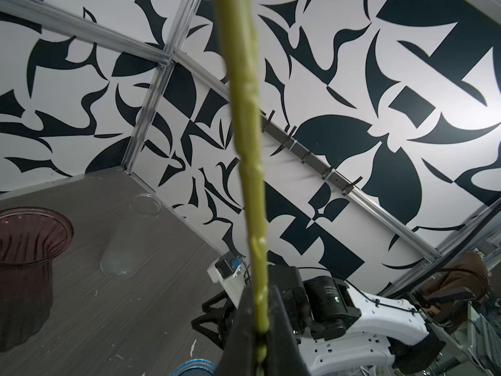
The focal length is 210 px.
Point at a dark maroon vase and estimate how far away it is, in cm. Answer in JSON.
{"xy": [17, 239], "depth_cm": 29.5}
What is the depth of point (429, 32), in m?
0.51
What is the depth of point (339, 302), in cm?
35.7
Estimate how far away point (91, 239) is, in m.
0.55
